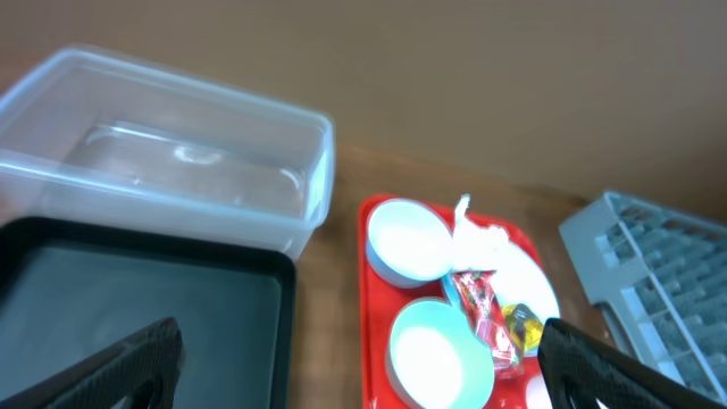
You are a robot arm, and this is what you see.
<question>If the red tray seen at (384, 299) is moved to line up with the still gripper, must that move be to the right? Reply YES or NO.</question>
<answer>NO</answer>
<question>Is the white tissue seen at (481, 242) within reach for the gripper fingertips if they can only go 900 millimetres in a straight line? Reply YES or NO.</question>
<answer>YES</answer>
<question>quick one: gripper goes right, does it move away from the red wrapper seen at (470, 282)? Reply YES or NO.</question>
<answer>NO</answer>
